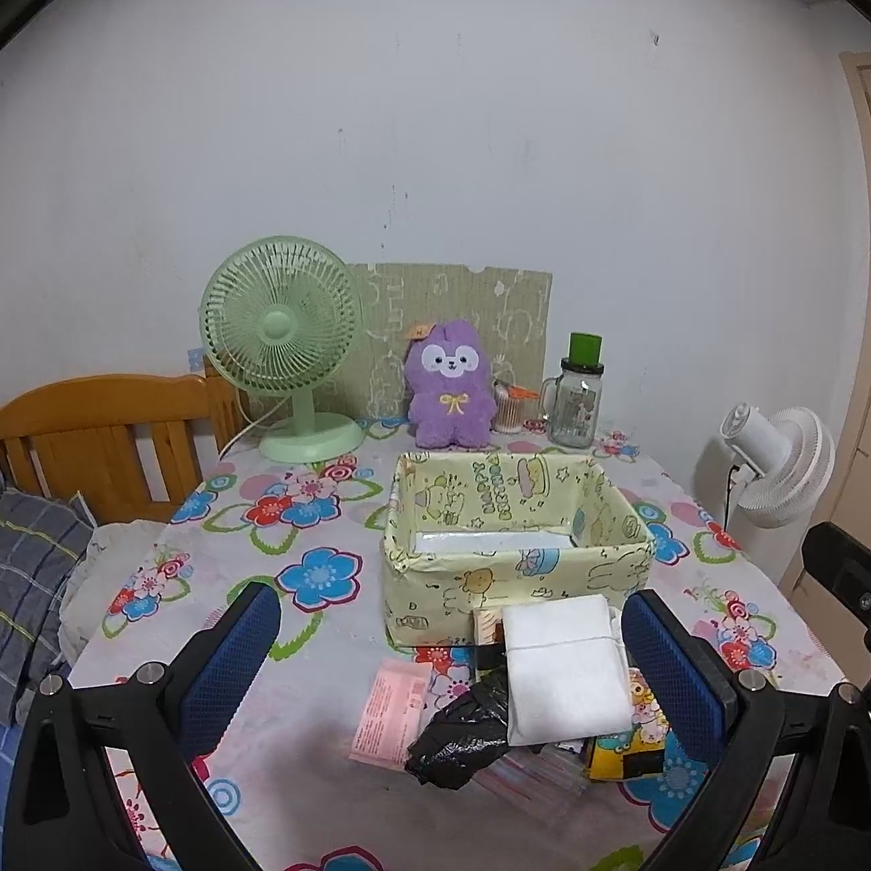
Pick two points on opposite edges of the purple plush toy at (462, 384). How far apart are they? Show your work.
Real span: about 13.5 cm
Edges: (409, 390), (492, 381)
Apparent span = sqrt((492 - 409)^2 + (390 - 381)^2) = 83 px
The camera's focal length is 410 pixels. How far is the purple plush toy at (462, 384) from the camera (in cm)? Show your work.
Depth = focal length * real span / apparent span = 410 * 13.5 / 83 = 66.7 cm
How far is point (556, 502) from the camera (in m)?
0.414
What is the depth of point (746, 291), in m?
0.698
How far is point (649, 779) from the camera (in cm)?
19.0
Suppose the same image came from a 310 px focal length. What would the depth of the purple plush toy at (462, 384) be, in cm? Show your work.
Depth = focal length * real span / apparent span = 310 * 13.5 / 83 = 50.4 cm
